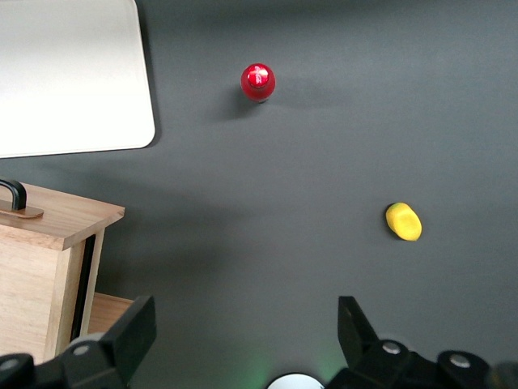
Still short of the black handle after the jaws advance 10 inches straight ahead? Write 1 for yes and 0 for no.
0

Alignment to the black handle, two components please: lateral and vertical. I need it in inches. Digits only. Positive means right and up.
[-10.3, 1.2]

